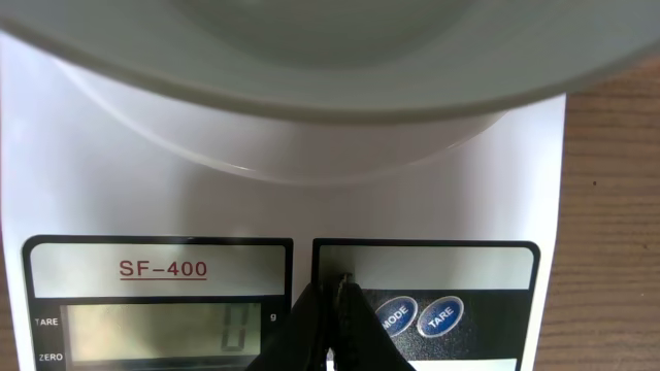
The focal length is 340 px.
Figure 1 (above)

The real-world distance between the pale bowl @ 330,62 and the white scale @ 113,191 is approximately 6.5 cm.
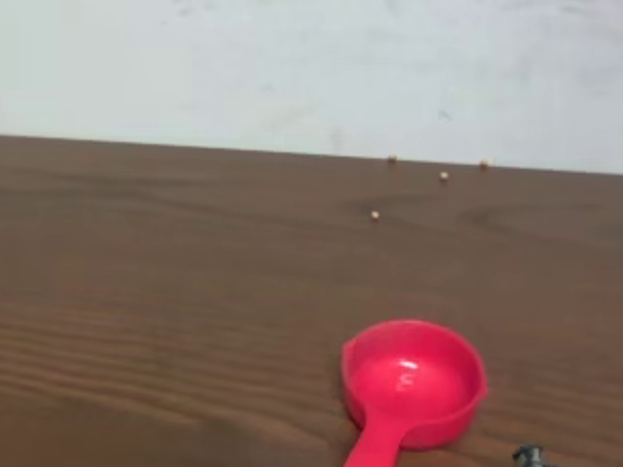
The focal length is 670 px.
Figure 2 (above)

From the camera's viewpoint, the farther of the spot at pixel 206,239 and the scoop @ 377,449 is the spot at pixel 206,239.
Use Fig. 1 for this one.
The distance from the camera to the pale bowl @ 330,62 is 8.9 cm.
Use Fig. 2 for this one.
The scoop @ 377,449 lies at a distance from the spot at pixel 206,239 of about 22.8 cm.
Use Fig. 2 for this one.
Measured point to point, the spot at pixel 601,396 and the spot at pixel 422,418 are 10.0 cm apart.
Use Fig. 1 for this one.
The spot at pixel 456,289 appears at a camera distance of 10.0 cm.
